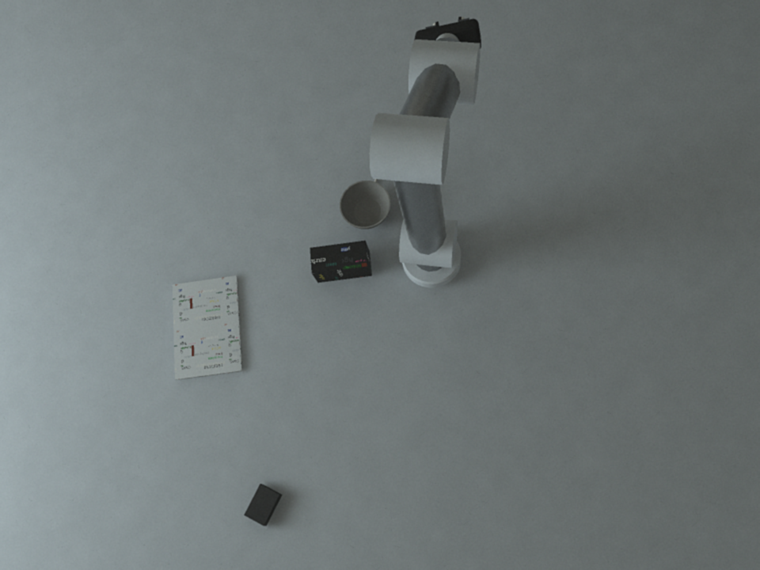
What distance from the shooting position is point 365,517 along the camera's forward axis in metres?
1.620

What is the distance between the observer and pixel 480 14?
1.943 meters

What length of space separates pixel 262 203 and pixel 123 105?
479mm

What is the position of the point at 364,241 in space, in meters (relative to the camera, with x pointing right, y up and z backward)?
(-0.034, 0.096, -1.722)

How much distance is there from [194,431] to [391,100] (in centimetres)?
91.3

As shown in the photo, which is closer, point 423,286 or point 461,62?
point 461,62

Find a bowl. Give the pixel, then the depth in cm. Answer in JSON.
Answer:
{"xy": [365, 204], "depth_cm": 182.4}

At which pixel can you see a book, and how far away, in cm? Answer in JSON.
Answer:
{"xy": [207, 328], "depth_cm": 177.6}

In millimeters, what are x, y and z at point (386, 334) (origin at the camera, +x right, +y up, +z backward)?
(15, -111, -1730)

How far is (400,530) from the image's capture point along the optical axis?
5.265 feet

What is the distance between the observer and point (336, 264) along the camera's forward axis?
1.714 metres

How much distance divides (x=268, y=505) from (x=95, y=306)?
63.8 cm

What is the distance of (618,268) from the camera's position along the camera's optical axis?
1.711 m

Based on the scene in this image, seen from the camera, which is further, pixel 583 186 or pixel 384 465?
pixel 583 186

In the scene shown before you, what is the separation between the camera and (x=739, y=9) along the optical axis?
186.2 centimetres

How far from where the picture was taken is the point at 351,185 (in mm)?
1793

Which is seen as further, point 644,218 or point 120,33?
point 120,33

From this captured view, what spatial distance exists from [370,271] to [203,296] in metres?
0.396

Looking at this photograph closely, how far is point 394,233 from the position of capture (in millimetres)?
1799
